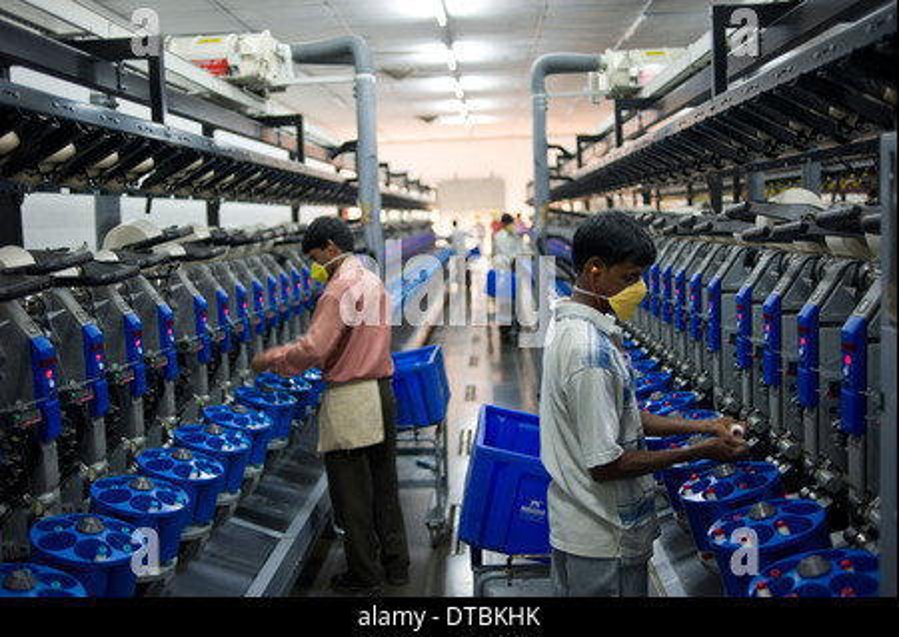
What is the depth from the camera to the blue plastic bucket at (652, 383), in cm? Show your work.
Opposite edges: (635, 390), (673, 378)
Real size across the view ~ 23.0 cm
Apparent size = sqrt((673 - 635)**2 + (390 - 378)**2) = 40 px
Focal length ~ 880 px
Depth = focal length * real size / apparent size = 880 * 23.0 / 40 = 506.0 cm
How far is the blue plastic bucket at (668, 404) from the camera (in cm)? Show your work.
Opposite edges: (640, 409), (695, 397)
Real size across the view ~ 28.8 cm
Apparent size = sqrt((695 - 640)**2 + (409 - 397)**2) = 56 px
Depth = focal length * real size / apparent size = 880 * 28.8 / 56 = 452.6 cm
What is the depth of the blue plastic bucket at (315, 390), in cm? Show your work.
Opposite edges: (310, 369), (317, 407)
Real size across the view ~ 28.7 cm
Apparent size = sqrt((317 - 310)**2 + (407 - 369)**2) = 39 px
Depth = focal length * real size / apparent size = 880 * 28.7 / 39 = 647.6 cm
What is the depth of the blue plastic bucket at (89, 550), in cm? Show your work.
Opposite edges: (30, 550), (135, 550)
Real size across the view ~ 34.4 cm
Apparent size = 135 - 30 = 105 px
Depth = focal length * real size / apparent size = 880 * 34.4 / 105 = 288.3 cm
